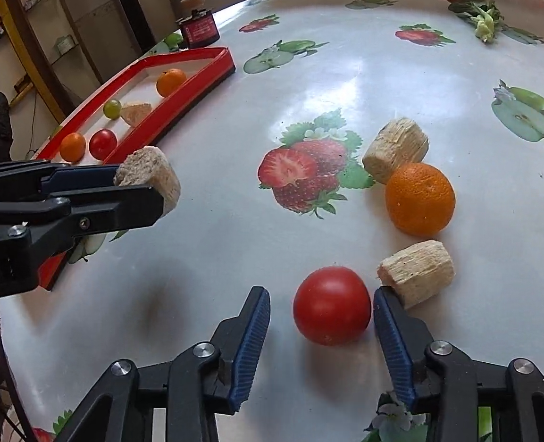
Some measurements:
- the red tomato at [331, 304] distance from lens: 10.0cm
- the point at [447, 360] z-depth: 6.3cm
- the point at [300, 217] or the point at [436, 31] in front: The point at [300, 217]
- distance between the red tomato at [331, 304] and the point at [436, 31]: 36.8cm
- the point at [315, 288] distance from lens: 10.6cm
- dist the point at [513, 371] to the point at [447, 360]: 2.1cm
